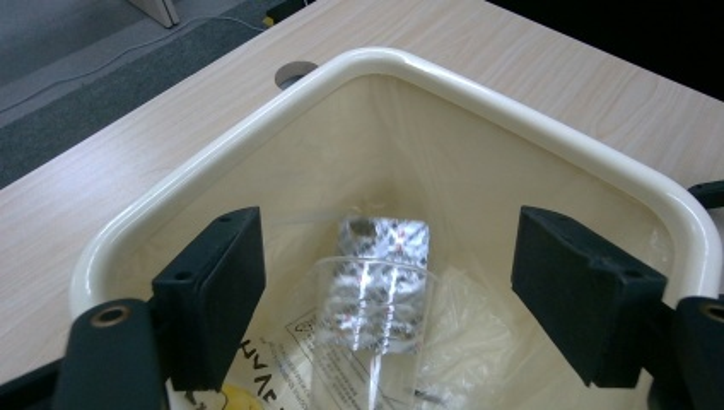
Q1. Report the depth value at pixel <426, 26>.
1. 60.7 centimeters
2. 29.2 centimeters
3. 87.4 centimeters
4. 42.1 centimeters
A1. 4

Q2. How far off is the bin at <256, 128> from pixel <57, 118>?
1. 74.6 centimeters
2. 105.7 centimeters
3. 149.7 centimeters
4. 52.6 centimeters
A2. 3

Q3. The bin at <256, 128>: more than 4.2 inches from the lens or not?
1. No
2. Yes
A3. 2

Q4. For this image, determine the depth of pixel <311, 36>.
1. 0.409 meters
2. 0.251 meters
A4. 1

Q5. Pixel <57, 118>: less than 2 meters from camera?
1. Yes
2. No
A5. 1

